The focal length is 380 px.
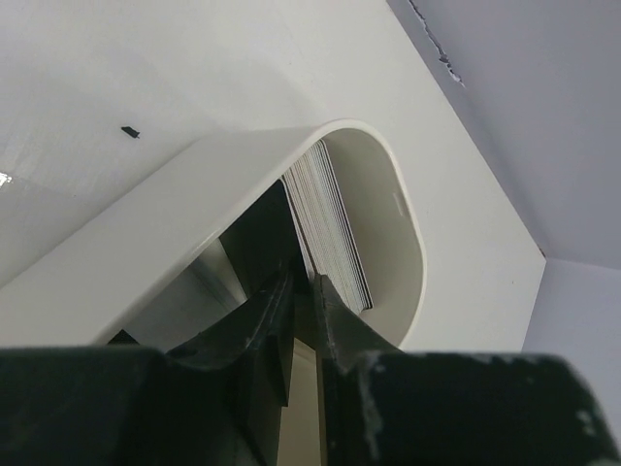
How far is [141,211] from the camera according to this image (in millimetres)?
121

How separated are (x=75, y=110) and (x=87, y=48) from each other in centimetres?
2.2

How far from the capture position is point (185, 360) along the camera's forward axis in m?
0.067

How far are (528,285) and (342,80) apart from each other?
483 mm

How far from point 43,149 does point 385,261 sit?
0.135 meters

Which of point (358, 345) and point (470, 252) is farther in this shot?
point (470, 252)

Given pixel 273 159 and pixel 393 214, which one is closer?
pixel 273 159

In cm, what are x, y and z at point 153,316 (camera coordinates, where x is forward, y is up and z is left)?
(16.0, -3.4, 6.8)

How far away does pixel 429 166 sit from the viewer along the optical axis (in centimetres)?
30.7

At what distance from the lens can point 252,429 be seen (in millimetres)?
62

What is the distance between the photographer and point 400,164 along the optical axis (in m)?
0.277

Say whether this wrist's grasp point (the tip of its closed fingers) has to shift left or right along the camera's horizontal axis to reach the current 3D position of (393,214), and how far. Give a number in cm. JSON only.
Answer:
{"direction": "right", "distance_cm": 3.6}

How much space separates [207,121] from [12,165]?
7.4cm

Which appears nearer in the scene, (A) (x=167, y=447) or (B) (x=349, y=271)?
(A) (x=167, y=447)

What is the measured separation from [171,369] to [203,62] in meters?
0.158

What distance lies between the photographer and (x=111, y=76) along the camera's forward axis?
0.138m

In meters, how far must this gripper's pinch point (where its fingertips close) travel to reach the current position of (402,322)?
0.051

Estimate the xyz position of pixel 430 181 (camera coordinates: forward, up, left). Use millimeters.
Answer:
(310, 45, -95)

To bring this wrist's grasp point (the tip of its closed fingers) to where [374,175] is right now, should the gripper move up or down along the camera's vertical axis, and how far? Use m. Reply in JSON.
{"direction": "up", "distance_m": 0.039}

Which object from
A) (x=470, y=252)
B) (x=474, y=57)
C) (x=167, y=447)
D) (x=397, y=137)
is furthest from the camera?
(x=470, y=252)

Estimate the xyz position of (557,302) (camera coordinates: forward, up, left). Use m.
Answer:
(0.626, -0.109, -0.404)

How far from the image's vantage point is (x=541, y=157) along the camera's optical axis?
38.2 cm

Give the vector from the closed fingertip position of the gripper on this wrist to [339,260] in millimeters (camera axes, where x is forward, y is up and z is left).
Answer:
(5, 6, -14)

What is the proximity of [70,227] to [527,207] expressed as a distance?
511 mm

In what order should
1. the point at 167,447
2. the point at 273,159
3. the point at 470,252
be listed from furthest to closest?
1. the point at 470,252
2. the point at 273,159
3. the point at 167,447

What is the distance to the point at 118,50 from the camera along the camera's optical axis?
0.455 feet

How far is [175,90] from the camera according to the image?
0.156 m
